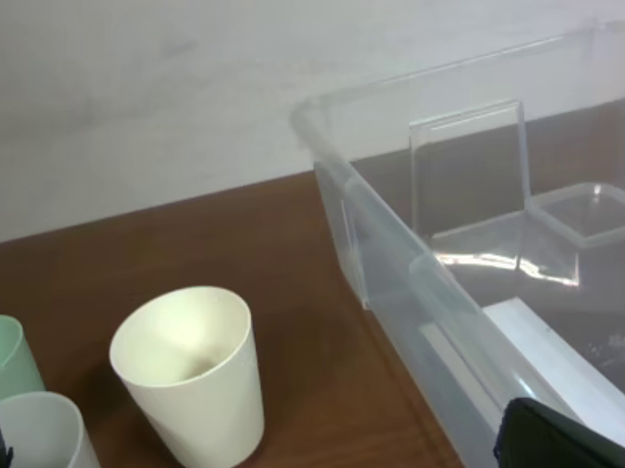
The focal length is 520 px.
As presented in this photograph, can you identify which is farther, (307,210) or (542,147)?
(307,210)

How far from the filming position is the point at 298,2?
0.55 meters

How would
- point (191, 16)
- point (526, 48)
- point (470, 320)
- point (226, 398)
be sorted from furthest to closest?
point (191, 16)
point (526, 48)
point (226, 398)
point (470, 320)

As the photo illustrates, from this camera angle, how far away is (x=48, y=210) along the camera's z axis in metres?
0.60

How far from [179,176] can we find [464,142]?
32.9 centimetres

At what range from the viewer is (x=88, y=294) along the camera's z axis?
468 millimetres

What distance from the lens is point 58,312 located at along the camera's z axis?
0.45 m

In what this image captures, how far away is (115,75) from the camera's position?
54.5cm

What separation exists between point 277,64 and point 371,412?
399 mm

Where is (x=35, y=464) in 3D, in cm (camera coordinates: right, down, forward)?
(-14.3, 11.9, 25.1)

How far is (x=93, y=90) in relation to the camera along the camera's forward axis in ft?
1.80

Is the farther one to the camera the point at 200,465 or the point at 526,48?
the point at 526,48

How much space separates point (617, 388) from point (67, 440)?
290 millimetres

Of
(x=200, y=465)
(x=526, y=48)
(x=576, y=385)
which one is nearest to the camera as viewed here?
(x=200, y=465)

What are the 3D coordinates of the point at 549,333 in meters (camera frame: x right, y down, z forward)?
(0.145, 0.062, 0.336)

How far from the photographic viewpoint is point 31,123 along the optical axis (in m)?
0.55

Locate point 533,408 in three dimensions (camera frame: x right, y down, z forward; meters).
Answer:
(0.037, 0.029, 0.091)

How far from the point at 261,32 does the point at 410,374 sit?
1.297 ft

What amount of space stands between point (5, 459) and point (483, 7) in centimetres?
61.1

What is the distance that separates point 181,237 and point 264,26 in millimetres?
240

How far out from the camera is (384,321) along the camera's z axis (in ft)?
1.15

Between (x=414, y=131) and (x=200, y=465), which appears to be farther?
(x=414, y=131)

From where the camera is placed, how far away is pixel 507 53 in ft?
1.37
